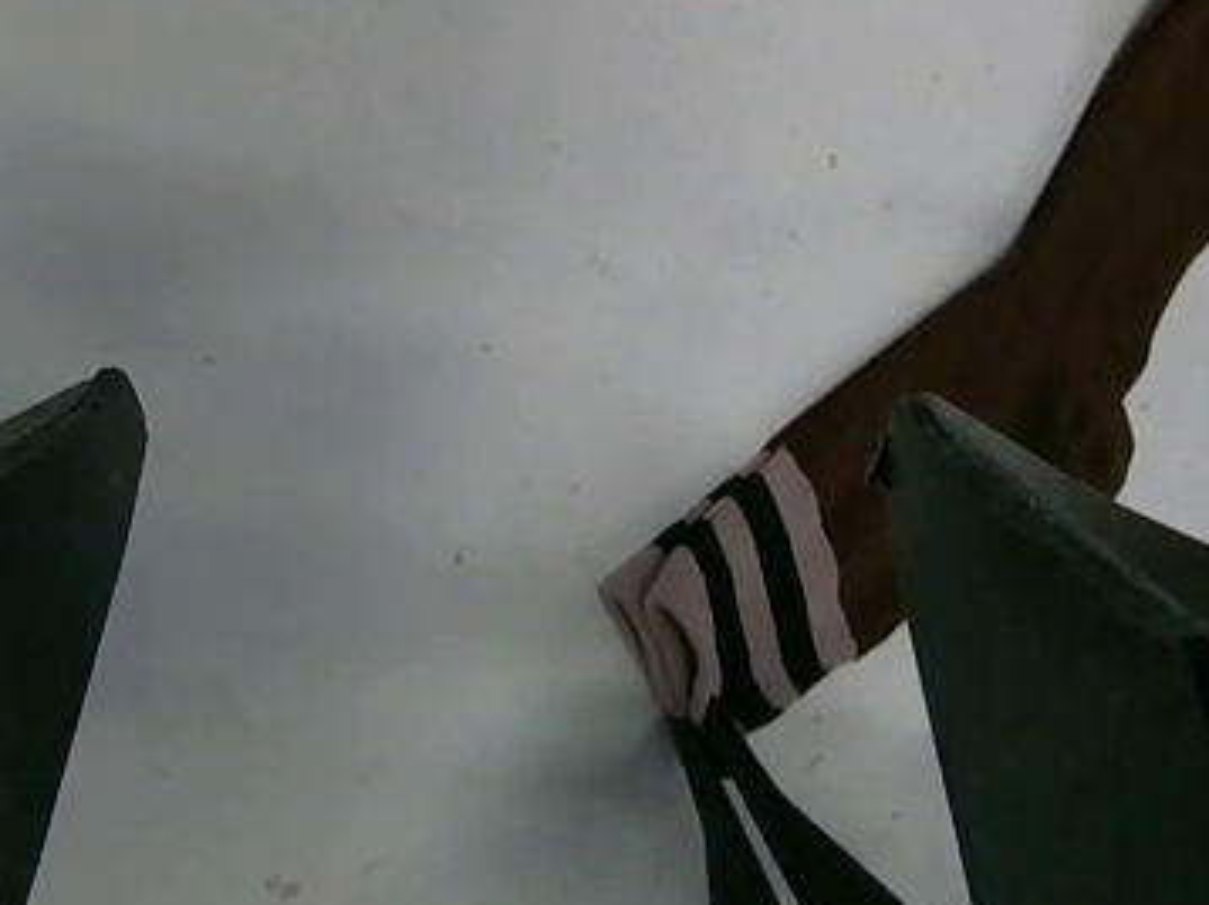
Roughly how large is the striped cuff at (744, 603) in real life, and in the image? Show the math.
Actual span ≈ 6.4 cm
Opposite edges: (647, 676), (829, 541)
Span in the image = √((829 - 647)² + (676 - 541)²) = 227 px
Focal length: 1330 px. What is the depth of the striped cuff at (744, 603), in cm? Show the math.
Depth = focal length · actual span / span in the image = 1330 · 6.4 / 227 = 37.5 cm
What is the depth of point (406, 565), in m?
0.305
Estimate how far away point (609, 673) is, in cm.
34.4
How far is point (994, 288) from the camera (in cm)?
38.9
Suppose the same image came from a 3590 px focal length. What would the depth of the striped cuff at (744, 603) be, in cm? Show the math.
Depth = focal length · actual span / span in the image = 3590 · 6.4 / 227 = 101.2 cm
